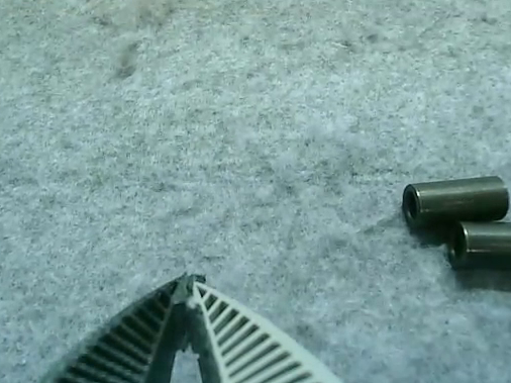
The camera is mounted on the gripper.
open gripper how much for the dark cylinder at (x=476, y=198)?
1.6cm
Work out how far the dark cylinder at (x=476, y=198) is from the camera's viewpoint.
17.7cm
